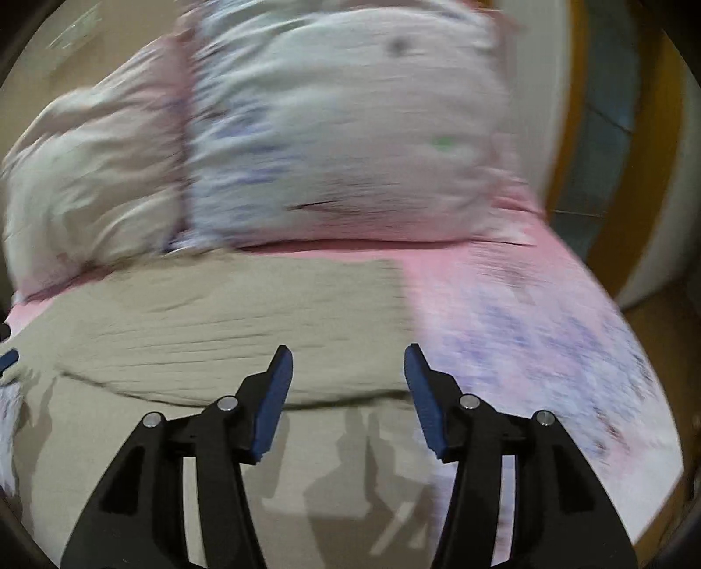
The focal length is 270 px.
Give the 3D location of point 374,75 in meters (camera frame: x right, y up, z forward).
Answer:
(0.025, 0.205, 0.204)

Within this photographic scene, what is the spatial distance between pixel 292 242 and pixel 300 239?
1.6 cm

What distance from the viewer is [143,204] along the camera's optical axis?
10.02 inches

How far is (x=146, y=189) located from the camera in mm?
253

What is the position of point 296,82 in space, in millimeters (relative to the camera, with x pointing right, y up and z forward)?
(-51, 200, 207)

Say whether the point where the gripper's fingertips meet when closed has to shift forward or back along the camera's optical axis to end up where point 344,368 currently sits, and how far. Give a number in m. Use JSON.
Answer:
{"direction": "forward", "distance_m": 0.059}

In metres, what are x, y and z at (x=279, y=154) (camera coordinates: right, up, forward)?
(-0.068, 0.131, 0.239)

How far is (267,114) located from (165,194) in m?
0.168

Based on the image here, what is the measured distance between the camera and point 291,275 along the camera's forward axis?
0.262m

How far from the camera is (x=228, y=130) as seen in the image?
230 mm

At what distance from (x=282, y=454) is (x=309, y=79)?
313 millimetres

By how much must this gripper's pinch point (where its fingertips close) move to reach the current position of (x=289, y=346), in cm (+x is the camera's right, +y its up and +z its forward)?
(-4.7, -1.0, 7.4)

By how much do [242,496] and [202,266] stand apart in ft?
0.931

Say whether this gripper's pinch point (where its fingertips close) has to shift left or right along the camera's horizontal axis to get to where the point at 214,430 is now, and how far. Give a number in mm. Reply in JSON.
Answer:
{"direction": "left", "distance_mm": 39}

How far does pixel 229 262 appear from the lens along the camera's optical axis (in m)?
0.279

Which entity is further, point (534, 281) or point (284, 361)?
point (534, 281)

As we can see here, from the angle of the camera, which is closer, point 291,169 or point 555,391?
point 555,391

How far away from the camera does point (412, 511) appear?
11.2cm

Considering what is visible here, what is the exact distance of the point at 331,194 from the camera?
0.260m

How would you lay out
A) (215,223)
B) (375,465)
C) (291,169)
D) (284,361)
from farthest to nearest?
(215,223) > (291,169) > (375,465) > (284,361)

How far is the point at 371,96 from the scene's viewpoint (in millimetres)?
212

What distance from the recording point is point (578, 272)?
278 millimetres

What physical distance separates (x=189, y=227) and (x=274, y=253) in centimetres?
12.5

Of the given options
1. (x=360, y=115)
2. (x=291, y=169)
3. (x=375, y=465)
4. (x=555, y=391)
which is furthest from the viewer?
(x=291, y=169)

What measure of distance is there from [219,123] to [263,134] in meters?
0.061

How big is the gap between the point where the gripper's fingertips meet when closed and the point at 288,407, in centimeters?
7.2

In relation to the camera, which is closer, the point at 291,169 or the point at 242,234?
the point at 291,169
